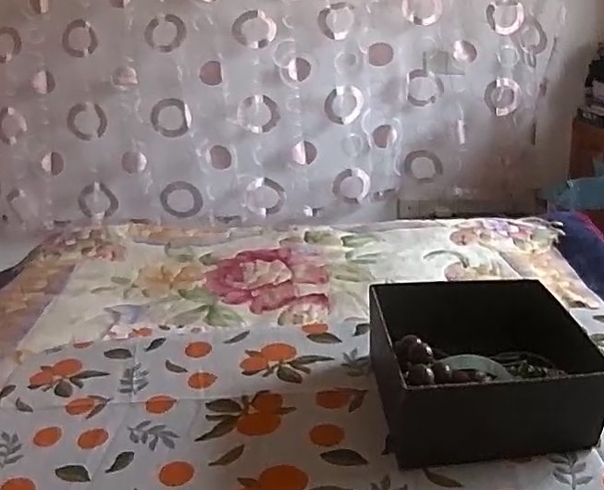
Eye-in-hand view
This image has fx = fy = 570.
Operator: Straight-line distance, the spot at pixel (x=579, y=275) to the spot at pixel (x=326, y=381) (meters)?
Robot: About 1.037 meters
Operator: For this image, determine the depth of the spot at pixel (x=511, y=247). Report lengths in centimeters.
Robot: About 134.0 centimeters
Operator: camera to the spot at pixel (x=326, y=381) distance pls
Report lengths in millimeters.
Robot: About 381 millimeters
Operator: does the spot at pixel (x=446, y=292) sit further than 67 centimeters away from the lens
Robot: No
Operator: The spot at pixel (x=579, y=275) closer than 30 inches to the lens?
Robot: No
